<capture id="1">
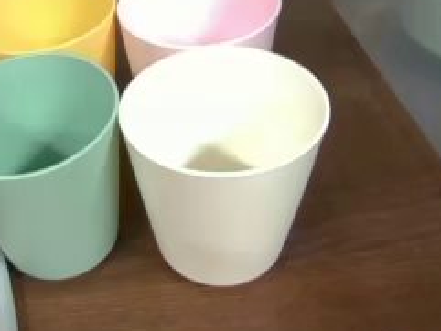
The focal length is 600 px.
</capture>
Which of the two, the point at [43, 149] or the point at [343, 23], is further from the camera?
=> point at [343, 23]
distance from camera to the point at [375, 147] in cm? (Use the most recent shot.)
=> 33.7
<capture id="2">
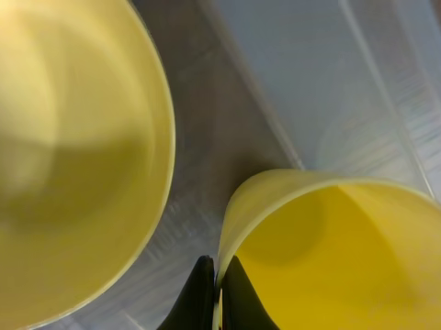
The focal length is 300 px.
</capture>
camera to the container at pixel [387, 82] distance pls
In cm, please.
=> 16.7
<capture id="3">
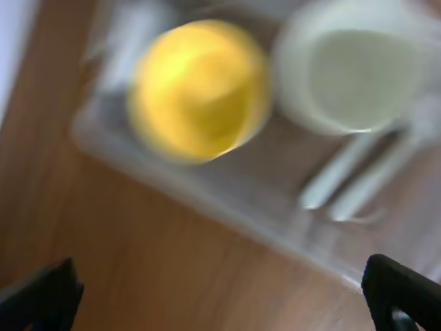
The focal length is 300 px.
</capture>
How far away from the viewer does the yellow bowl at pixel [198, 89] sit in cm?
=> 31.7
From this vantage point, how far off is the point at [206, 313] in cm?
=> 38.9
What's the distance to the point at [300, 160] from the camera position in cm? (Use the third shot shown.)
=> 32.1
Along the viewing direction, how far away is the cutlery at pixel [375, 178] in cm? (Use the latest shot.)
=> 30.0
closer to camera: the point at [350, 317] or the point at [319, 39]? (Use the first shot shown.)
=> point at [350, 317]
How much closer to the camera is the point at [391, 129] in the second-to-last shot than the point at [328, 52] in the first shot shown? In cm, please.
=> 22.7
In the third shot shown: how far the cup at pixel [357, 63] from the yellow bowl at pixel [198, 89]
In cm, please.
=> 16.0
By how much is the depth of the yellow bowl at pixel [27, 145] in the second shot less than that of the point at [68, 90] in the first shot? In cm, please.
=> 13.9
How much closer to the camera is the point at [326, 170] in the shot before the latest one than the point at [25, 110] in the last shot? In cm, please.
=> 25.6
